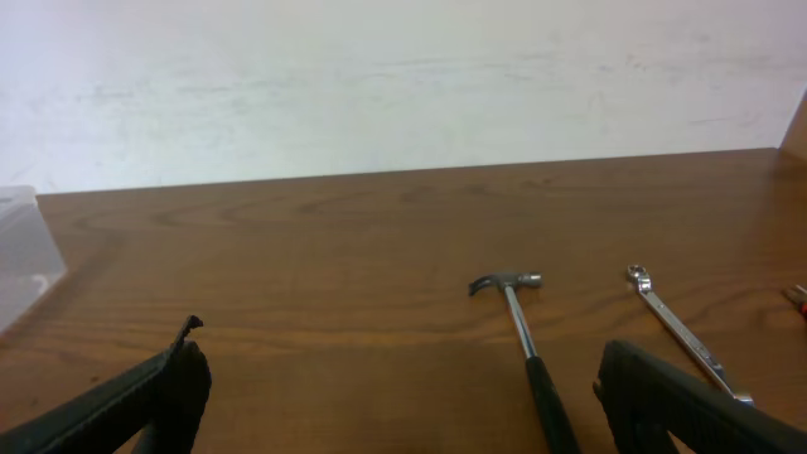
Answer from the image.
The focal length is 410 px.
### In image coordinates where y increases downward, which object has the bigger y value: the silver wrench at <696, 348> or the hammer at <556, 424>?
The hammer.

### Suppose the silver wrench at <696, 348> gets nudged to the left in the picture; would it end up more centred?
Yes.

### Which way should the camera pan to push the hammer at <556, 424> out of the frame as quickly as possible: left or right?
Left.

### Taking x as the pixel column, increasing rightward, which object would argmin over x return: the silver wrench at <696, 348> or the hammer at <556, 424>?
The hammer.

